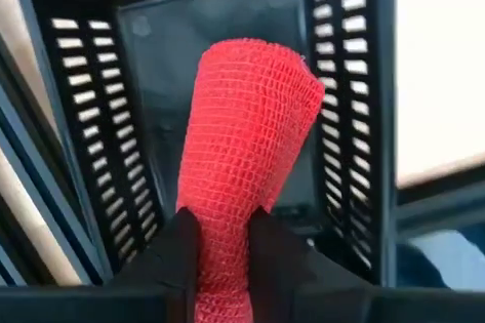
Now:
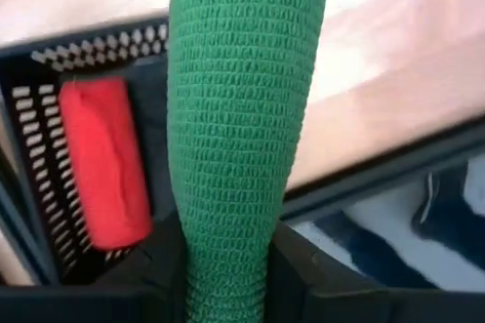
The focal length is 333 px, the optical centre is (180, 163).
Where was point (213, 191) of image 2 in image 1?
moved
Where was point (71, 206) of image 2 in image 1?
[136, 193]
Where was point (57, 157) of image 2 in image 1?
[118, 123]
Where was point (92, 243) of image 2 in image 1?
hidden
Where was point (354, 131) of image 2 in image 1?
out of view
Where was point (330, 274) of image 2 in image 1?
on the gripper
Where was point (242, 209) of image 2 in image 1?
moved
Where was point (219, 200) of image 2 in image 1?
moved
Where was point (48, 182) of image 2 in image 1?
[104, 159]
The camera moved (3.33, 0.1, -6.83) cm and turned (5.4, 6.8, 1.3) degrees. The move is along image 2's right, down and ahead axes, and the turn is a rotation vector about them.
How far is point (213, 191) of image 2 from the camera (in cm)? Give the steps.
In image 1: it moved, so can't triangulate
Depth by eye ≈ 7.2 cm
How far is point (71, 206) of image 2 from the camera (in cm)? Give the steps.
In image 1: (136, 193)
Lens distortion: small
With the camera's turn undone = (136, 193) rotated by (-5.4, -6.8, -1.3) degrees = (95, 228)
Disparity in x = 95 - 71 = 24 px
Pixels from centre = 95 - 180 = -85 px
Depth = (focal length * move right - pixels from centre * move ahead) / disparity = (333 * 3.33 - (-85) * (-6.83)) / 24 = (1108.89 - 580.55) / 24 = 528.34 / 24 = 22.0 cm
